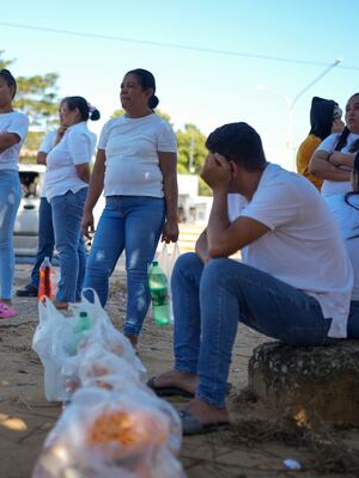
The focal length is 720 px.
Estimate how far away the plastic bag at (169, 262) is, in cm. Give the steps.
Edges: (179, 244), (166, 278)
Actual size ≈ 33.7 cm
Apparent size = sqrt((179 - 166)^2 + (278 - 244)^2) = 36 px
Distance from the camera = focal length * actual size / apparent size = 720 * 33.7 / 36 = 674.0 cm
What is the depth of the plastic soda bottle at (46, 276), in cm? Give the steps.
Edges: (46, 258), (46, 298)
Actual size ≈ 35.5 cm
Apparent size = 298 - 258 = 40 px
Distance from the camera = focal length * actual size / apparent size = 720 * 35.5 / 40 = 639.0 cm
